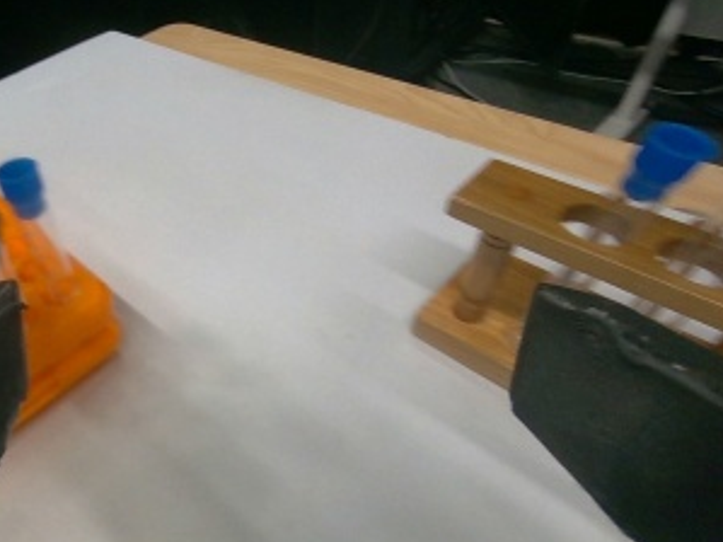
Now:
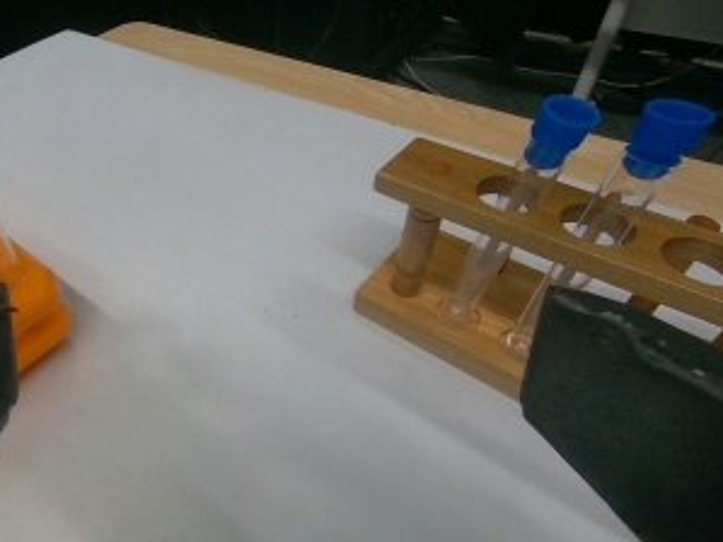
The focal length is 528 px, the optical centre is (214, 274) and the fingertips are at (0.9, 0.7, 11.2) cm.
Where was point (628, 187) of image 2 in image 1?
out of view
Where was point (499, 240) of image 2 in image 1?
[579, 271]
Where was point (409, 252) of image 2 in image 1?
[477, 278]
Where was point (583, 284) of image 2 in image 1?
[675, 322]
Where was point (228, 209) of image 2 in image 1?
[280, 223]
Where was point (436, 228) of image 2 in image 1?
[507, 254]
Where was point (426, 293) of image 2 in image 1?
[491, 320]
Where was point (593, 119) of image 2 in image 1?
[706, 149]
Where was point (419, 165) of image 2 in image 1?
[496, 190]
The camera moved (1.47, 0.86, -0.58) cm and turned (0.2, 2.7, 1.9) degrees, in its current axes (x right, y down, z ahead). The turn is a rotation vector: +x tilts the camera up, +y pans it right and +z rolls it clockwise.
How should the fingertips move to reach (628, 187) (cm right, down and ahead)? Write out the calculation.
In image 1: out of view, so can't triangulate
Depth ≈ 16.5 cm
Right of the camera ≈ 13.1 cm
Down from the camera ≈ -2.8 cm
From the fingertips = (right, down, depth) − fingertips = (13.1, -2.8, 16.5) − (0.9, 0.7, 11.2) = (12.2, -3.5, 5.3) cm
Would the fingertips close on that exact spot? no
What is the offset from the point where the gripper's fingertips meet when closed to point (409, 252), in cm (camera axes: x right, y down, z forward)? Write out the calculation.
In image 1: (477, 278)
Lens distortion: small
Corrected for the turn = (477, 278) rotated by (-0.2, -2.7, -1.9) degrees = (447, 272)
Shift in x = 447 − 409 = 38 px
Pixels from centre = 447 − 214 = 233 px
Depth = (focal length × move right − pixels from centre × move ahead) / shift = (528 × 1.47 − 233 × (-0.58)) / 38 = (776.16 − (-135.14)) / 38 = 911.3 / 38 = 24.0 cm
Right of the camera = (x − centre x) × depth / focal length = (409 − 214) × 24.0 / 528 = 8.9 cm
Down from the camera = (y − centre y) × depth / focal length = (252 − 274) × 24.0 / 528 = -1.0 cm
From the fingertips = (right, down, depth) − fingertips = (8.9, -1.0, 24.0) − (0.9, 0.7, 11.2) = (8.0, -1.7, 12.8) cm
Would the fingertips close on that exact spot? no
